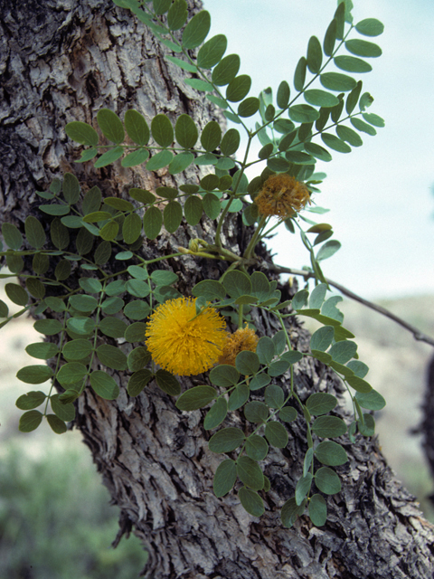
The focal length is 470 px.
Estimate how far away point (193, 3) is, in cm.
21.9
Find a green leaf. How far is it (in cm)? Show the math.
Pixel: (196, 398)
Edge pixels: (176, 405), (216, 391)
Apparent size = √((216 - 176)² + (405 - 391)²) = 42 px
True size ≈ 1.4 cm
Distance = focal length × true size / apparent size = 470 × 1.4 / 42 = 15.7 cm
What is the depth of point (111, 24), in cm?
19.8
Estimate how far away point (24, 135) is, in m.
0.199
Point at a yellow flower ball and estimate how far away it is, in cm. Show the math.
Pixel: (184, 336)
Edge pixels: (147, 324), (221, 350)
Apparent size = √((221 - 147)² + (350 - 324)²) = 78 px
True size ≈ 2.6 cm
Distance = focal length × true size / apparent size = 470 × 2.6 / 78 = 15.7 cm
